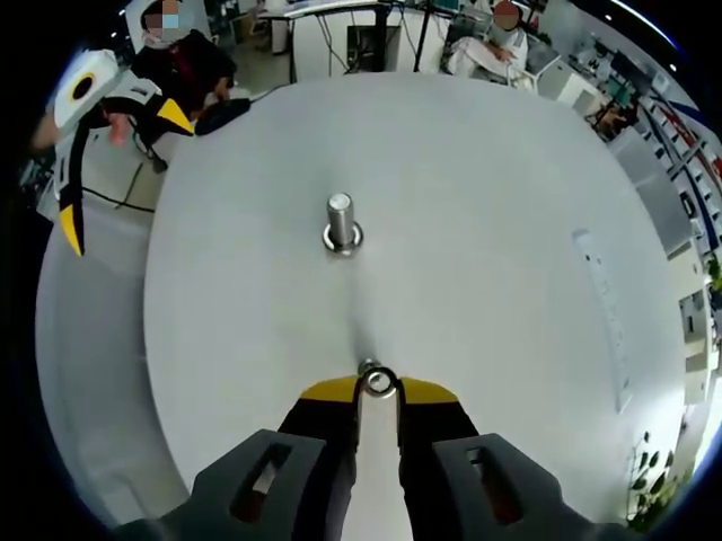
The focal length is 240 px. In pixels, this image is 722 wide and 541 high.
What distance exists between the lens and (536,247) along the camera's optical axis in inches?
9.28

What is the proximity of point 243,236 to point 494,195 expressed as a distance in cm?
29.5

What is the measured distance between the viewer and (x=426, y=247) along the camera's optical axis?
22.7 cm

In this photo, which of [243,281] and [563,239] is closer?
[243,281]

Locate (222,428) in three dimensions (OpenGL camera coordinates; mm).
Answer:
(-138, -144, -157)

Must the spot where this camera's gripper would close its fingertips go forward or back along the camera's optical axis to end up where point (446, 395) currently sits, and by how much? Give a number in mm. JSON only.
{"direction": "back", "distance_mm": 41}

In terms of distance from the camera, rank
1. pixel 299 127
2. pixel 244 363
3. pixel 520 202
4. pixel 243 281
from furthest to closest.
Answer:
pixel 299 127 > pixel 520 202 > pixel 243 281 > pixel 244 363

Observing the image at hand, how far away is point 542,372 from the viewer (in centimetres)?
18.7

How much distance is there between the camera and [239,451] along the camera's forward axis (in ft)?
0.15

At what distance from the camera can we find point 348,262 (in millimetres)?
218

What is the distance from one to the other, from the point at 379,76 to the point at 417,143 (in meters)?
0.24

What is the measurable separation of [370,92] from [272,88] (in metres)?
0.20

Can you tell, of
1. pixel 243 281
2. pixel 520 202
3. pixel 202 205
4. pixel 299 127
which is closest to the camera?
pixel 243 281

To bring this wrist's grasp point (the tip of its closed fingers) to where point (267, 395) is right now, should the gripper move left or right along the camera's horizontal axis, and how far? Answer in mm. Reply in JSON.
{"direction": "left", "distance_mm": 92}

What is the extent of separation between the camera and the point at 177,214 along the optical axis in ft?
0.76

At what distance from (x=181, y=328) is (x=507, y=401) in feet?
1.09

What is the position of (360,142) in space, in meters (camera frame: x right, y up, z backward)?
(-0.013, 0.170, -0.275)

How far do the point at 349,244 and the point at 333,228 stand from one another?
25 mm

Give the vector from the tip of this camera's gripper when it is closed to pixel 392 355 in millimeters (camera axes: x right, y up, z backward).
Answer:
(14, -6, -66)

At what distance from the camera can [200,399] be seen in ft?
0.54

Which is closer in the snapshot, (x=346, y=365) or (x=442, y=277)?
(x=346, y=365)

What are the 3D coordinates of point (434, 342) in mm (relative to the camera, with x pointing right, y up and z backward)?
(56, -58, -197)

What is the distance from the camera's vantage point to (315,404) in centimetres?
7.7

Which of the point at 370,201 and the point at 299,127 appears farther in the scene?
the point at 299,127

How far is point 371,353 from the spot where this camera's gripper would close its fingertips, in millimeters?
66

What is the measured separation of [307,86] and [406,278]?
40.7cm

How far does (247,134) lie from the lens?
0.28 meters
